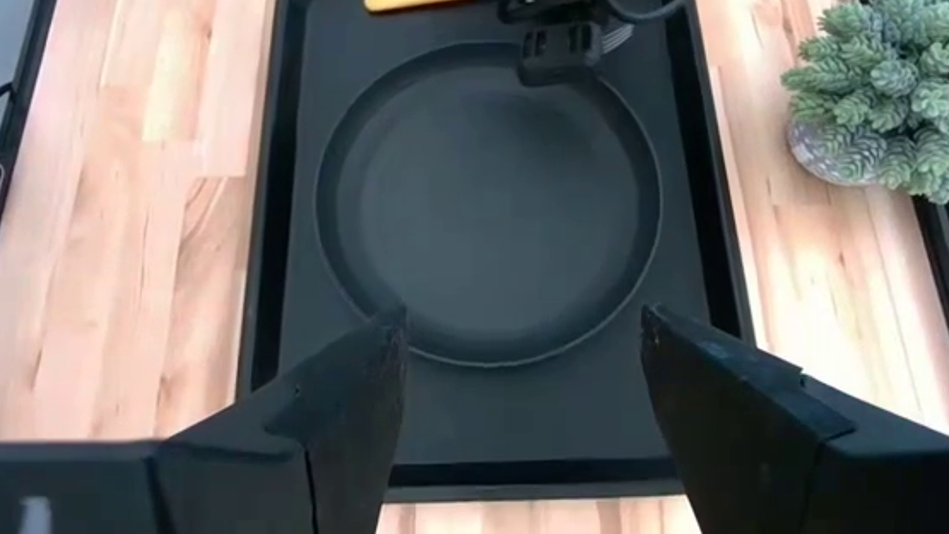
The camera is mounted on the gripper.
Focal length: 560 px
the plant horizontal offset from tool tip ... 25 centimetres to the right
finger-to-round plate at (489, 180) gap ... 33 centimetres
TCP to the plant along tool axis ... 24 centimetres
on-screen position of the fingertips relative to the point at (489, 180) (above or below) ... below
